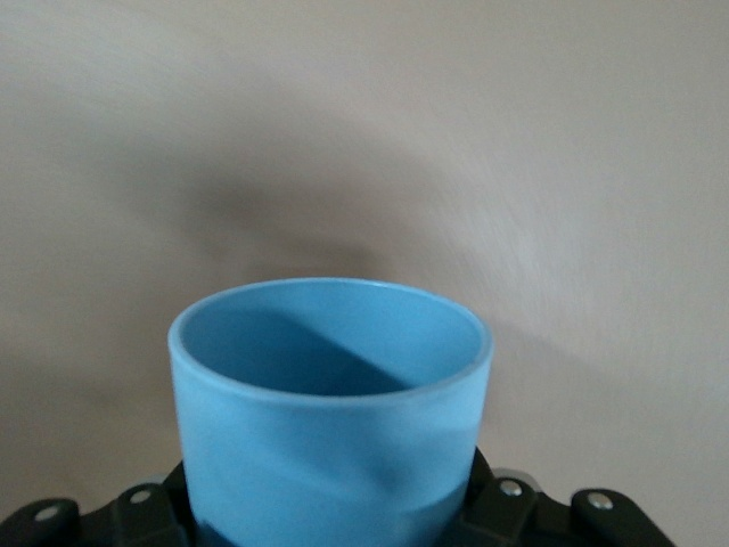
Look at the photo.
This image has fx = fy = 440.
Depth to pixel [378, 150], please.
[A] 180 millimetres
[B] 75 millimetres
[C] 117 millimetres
A
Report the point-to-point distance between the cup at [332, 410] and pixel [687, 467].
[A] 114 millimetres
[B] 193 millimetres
B
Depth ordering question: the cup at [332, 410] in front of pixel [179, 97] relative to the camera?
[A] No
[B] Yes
B
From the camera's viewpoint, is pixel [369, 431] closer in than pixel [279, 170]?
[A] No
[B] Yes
B
